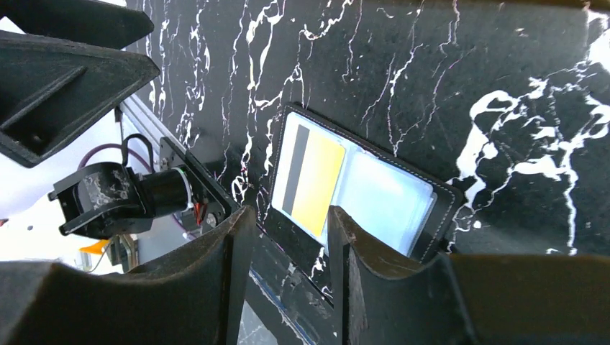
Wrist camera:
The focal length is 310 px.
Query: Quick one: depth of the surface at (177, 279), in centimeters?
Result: That's 6.1 cm.
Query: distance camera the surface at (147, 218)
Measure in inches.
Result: 15.0 in, roughly.
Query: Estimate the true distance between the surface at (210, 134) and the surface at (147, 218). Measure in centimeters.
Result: Best guess: 12.9 cm.
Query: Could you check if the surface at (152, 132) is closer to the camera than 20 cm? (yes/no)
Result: No
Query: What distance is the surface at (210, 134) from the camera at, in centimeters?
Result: Estimated at 38.3 cm.
